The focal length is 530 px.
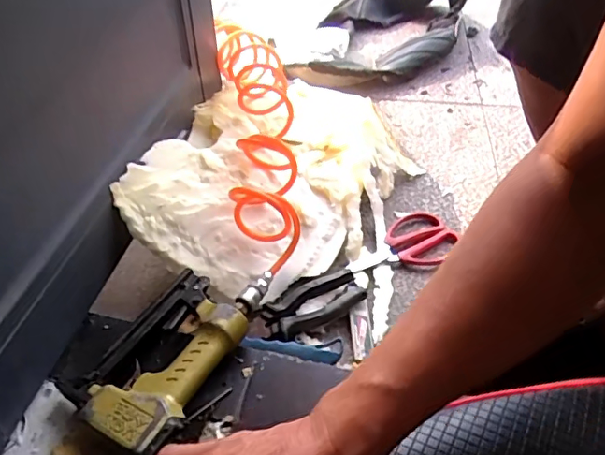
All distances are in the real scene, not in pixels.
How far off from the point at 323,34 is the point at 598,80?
1.03 meters

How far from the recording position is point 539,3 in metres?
0.38

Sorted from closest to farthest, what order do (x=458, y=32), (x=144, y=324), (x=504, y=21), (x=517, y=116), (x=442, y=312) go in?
(x=442, y=312) < (x=504, y=21) < (x=144, y=324) < (x=517, y=116) < (x=458, y=32)

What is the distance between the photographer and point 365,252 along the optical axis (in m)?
0.72

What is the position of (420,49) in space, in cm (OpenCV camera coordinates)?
(25.1, -38.1, 114.3)

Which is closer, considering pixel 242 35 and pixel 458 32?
pixel 242 35

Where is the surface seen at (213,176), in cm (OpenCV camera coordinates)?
(-11.5, -6.6, 68.1)

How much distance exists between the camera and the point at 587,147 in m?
0.29

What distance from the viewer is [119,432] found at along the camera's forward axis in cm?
43.1

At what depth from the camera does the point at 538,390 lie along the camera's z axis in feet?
1.28

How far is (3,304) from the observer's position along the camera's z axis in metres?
0.45

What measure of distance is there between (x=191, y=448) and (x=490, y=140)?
0.78 meters

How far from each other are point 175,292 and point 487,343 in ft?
1.16

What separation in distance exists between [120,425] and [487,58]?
1051mm

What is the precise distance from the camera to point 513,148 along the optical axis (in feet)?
3.05

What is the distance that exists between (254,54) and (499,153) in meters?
0.44

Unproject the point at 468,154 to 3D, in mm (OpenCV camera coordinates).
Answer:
(282, -125, 911)

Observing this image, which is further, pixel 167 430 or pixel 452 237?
pixel 452 237

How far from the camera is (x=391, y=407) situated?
29.4 centimetres

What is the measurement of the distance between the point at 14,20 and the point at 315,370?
0.69 metres

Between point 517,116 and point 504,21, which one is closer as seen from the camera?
point 504,21

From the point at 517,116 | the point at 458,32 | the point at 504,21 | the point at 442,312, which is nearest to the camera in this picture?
the point at 442,312

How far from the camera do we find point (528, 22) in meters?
0.39
